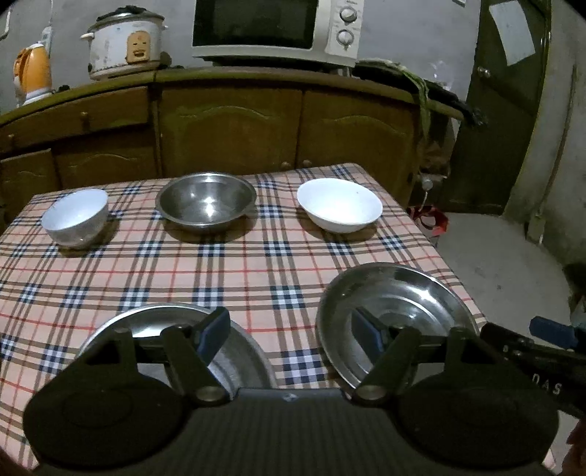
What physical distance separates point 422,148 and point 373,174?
0.592 feet

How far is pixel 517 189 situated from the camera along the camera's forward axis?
1564 mm

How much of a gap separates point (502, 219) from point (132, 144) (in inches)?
92.54

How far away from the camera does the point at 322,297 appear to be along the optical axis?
30.2 centimetres

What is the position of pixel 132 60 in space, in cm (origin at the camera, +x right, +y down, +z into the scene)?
(-48.6, -58.0, 57.5)

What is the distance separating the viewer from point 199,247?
39.0 centimetres

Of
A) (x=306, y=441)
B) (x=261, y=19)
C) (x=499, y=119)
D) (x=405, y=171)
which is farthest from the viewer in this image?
(x=499, y=119)

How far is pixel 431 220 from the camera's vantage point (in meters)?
1.081

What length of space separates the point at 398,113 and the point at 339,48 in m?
0.244

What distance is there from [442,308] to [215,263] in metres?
0.317

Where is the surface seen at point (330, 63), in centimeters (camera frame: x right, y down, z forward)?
(10.5, -51.3, 61.5)

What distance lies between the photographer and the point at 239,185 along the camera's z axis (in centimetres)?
46.3

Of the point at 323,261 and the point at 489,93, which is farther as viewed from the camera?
the point at 489,93

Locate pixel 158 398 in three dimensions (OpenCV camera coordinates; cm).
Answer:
(-3.2, 3.5, 5.3)

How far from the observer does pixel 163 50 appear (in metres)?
0.795

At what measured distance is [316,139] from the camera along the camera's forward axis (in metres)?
0.681

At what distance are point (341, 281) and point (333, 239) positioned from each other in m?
0.133

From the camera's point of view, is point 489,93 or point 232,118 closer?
point 232,118

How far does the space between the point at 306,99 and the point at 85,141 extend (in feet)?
2.061

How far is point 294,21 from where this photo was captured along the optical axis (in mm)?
528

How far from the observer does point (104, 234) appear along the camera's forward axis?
386mm

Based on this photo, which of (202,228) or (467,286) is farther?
(467,286)

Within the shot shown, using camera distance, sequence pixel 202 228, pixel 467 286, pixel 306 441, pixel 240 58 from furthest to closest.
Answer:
pixel 467 286, pixel 240 58, pixel 202 228, pixel 306 441
